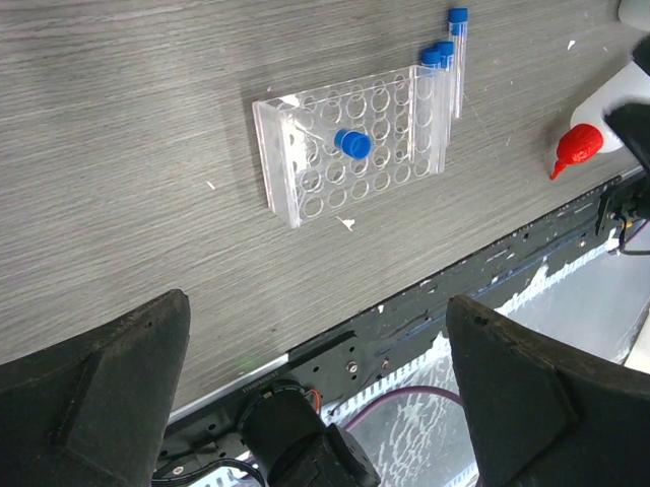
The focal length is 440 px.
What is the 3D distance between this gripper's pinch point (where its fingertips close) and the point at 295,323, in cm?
22.9

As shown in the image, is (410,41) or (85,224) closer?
(85,224)

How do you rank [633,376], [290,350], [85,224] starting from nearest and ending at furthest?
1. [633,376]
2. [85,224]
3. [290,350]

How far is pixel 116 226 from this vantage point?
25.6 cm

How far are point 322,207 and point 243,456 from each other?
247mm

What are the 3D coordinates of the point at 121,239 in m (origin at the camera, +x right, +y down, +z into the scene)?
(-0.121, -0.002, 0.260)

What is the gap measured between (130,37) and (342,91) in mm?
134

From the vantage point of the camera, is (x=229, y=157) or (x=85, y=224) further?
(x=229, y=157)

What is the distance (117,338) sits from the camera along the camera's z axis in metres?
0.099

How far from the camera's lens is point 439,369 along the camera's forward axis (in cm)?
53.7

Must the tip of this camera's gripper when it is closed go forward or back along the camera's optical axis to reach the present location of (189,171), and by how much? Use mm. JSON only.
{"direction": "forward", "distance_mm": 116}

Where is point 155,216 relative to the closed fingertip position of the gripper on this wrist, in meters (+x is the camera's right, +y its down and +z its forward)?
(-0.100, -0.035, 0.117)

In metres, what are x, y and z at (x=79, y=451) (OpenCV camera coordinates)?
(-0.046, 0.039, 0.082)

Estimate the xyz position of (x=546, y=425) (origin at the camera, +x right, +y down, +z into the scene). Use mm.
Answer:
(42, 34, 82)

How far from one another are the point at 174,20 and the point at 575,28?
0.369m

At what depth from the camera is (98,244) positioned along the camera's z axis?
254mm

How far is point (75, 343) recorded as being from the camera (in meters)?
0.096

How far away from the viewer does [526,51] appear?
0.383 m

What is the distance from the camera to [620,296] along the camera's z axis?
80.5 centimetres

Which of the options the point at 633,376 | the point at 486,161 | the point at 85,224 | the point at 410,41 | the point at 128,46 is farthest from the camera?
the point at 486,161

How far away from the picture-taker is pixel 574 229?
584mm

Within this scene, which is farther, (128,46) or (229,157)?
(229,157)

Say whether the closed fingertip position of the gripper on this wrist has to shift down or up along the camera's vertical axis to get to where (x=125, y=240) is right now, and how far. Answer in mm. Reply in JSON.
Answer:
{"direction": "up", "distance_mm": 20}

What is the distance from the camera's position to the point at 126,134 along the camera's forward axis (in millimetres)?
237

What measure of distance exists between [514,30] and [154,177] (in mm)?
312

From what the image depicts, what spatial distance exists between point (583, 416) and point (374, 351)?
15.16 inches

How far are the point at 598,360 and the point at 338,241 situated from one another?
27.5cm
